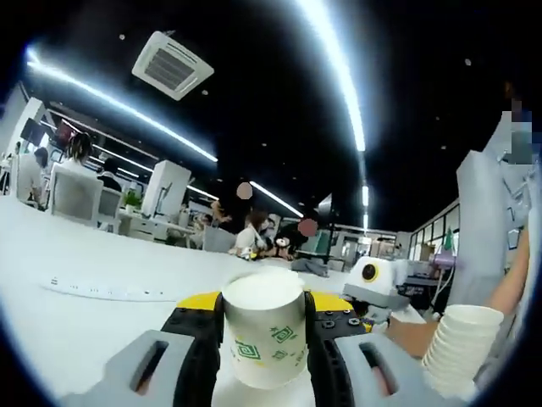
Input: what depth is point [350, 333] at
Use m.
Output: 0.06
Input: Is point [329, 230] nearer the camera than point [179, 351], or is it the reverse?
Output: point [179, 351]
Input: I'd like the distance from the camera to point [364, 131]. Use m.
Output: 2.19
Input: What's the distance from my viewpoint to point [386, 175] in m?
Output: 3.10
